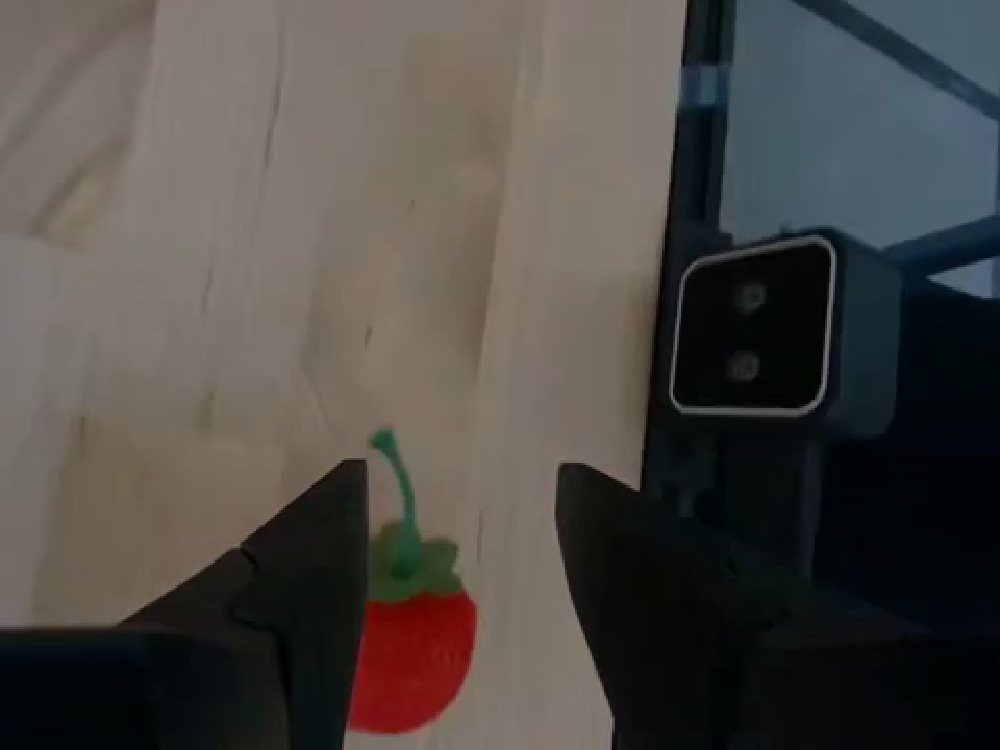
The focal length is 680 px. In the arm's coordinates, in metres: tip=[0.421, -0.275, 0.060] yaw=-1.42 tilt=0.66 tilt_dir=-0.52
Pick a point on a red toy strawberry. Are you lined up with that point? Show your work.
Red toy strawberry: at (413, 640)
Spot straight below the gripper: (341, 495)
Offset right in the image ~ 0.004 m
Offset up in the image ~ -0.028 m
Image right, in the arm's axes = (cos(yaw), sin(yaw)) = (cos(-1.42), sin(-1.42)) = (0.150, -0.989)
Image up, in the arm's axes = (-sin(yaw), cos(yaw)) = (0.989, 0.150)
Move = offset right * image right + offset up * image up = 0.004 * (0.150, -0.989) + (-0.028) * (0.989, 0.150) = (-0.027, -0.008) m
Goal = tip + move = (0.421, -0.275) + (-0.027, -0.008) = (0.394, -0.283) m
Length of the move = sqrt((-0.027)**2 + (-0.008)**2) = 0.028 m
Lined up (within 0.02 m)? 0.028 >= 0.02, so no
